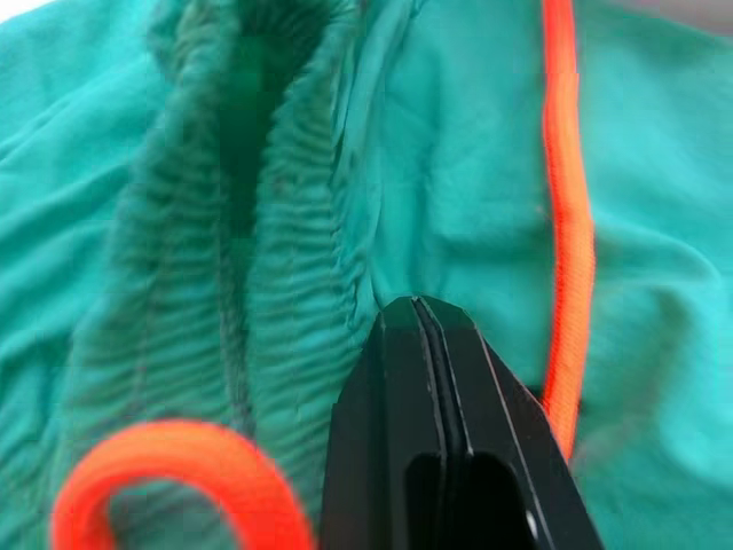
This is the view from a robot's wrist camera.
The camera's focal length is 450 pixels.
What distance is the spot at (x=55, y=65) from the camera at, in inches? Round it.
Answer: 4 in
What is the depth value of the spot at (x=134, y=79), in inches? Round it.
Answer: 4 in
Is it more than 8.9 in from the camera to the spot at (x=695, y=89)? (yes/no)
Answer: No
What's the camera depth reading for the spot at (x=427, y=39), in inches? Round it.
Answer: 4 in
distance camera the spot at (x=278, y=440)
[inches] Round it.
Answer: 3 in
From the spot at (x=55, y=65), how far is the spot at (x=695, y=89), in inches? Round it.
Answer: 6 in
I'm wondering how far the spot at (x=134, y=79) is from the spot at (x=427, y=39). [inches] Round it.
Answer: 3 in
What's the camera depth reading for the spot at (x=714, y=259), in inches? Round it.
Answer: 3 in
